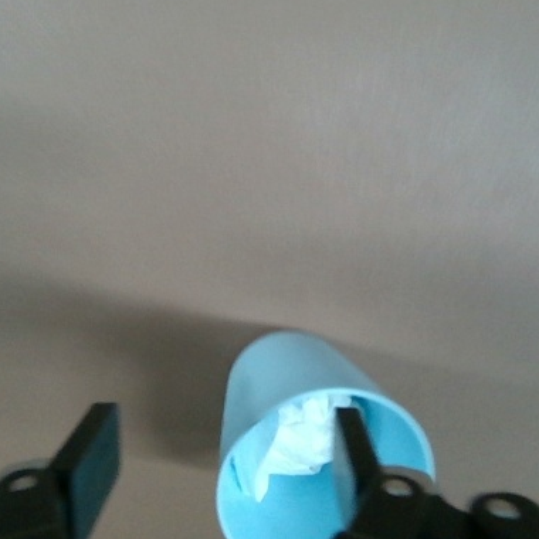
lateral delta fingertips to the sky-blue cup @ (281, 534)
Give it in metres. About 0.018 m to the right, I think.
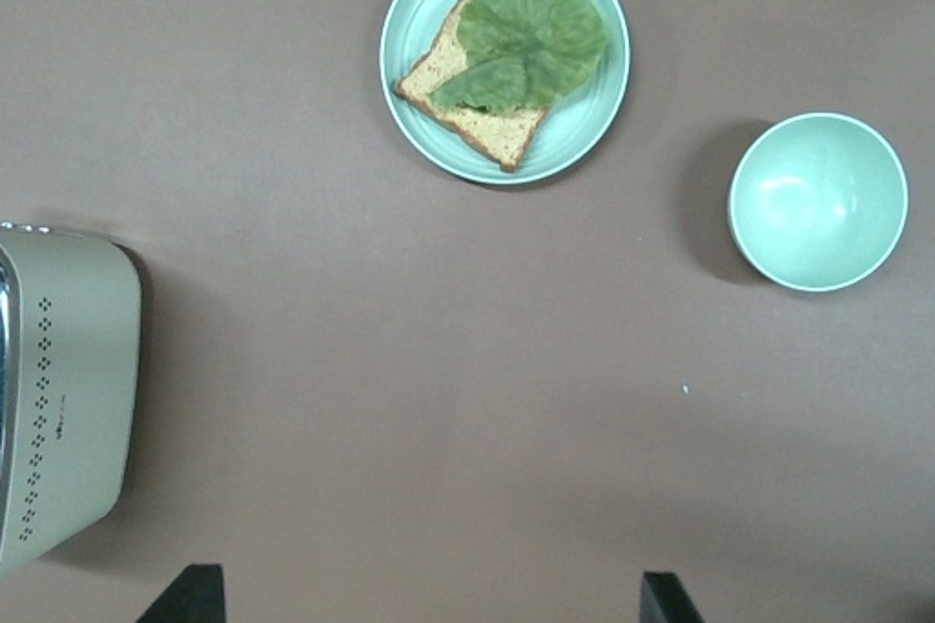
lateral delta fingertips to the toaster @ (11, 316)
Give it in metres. About 0.283 m to the left, I think.
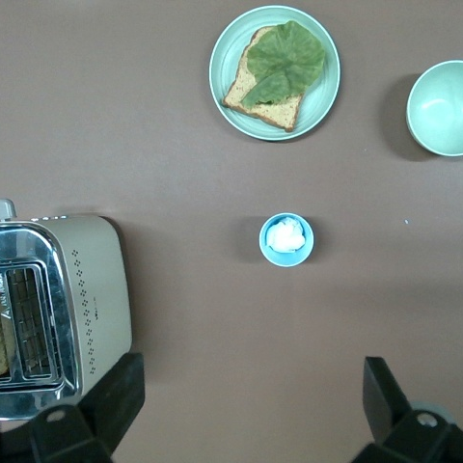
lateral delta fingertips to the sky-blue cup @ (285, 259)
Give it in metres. About 0.021 m to the right, I think.
